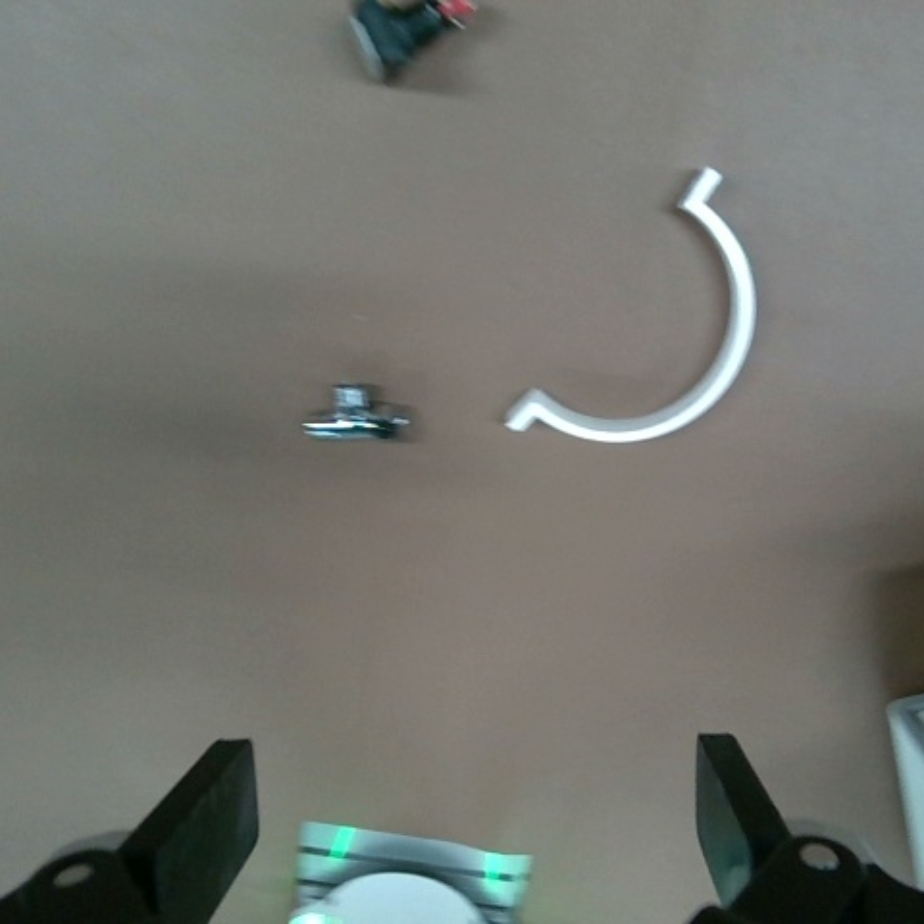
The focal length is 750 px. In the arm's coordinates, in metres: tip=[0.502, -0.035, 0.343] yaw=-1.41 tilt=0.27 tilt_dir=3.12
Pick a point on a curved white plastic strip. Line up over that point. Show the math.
Curved white plastic strip: at (536, 405)
Spot straight below the gripper: (536, 380)
Gap right in the image ≈ 0.000 m
Gap up in the image ≈ -0.012 m
Image right, in the arm's axes = (cos(yaw), sin(yaw)) = (cos(-1.41), sin(-1.41)) = (0.160, -0.987)
Image up, in the arm's axes = (-sin(yaw), cos(yaw)) = (0.987, 0.160)
Move = gap right × image right + gap up × image up = 0.000 × (0.160, -0.987) + (-0.012) × (0.987, 0.160) = (-0.012, -0.002) m
Goal = tip + move = (0.502, -0.035) + (-0.012, -0.002) = (0.490, -0.037) m
Distance to move = √((-0.012)² + (-0.002)²) = 0.012 m
Lined up before the move (within 0.02 m)? 0.012 < 0.02, so yes
